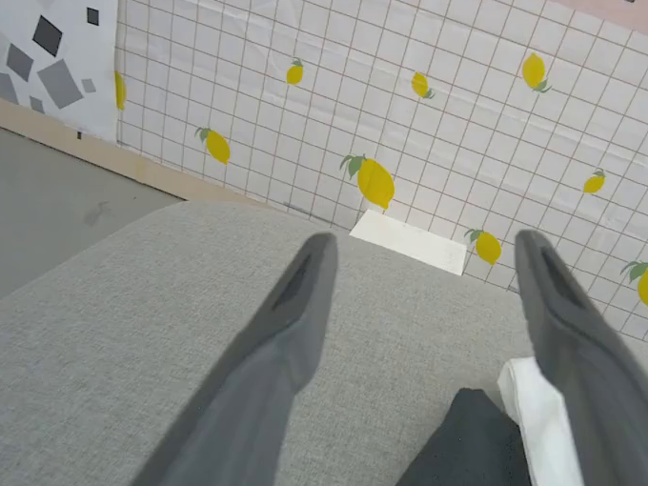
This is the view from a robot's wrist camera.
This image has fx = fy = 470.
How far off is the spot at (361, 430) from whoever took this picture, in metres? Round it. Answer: about 0.25 metres
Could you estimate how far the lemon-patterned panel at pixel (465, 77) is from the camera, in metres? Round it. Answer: about 0.78 metres
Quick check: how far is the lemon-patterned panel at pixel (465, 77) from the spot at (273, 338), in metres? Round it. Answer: about 0.80 metres
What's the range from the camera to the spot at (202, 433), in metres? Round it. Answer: about 0.07 metres
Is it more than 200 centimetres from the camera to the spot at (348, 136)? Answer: no
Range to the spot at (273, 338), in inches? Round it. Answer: about 3 inches
